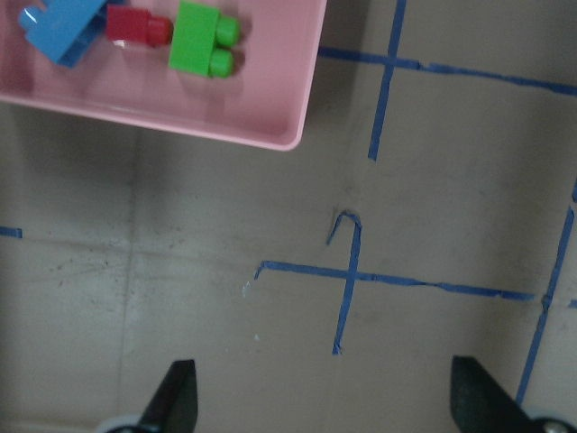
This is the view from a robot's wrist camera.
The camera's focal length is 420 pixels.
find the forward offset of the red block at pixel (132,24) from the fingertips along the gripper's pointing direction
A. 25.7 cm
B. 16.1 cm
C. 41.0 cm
A
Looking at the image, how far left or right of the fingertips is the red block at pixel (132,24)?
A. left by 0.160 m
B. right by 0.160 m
A
